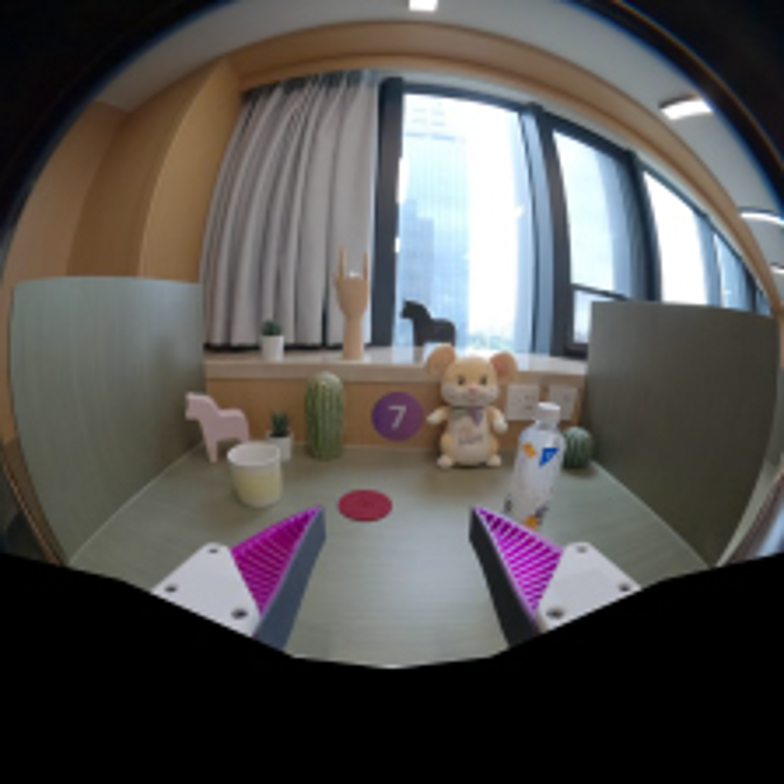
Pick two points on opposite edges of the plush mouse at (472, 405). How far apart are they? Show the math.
Actual size ≈ 22.0 cm
Opposite edges: (472, 358), (472, 463)
Size in pixels = 463 - 358 = 105 px
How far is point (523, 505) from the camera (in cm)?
33.8
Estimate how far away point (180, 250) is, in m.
0.767
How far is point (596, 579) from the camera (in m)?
0.066
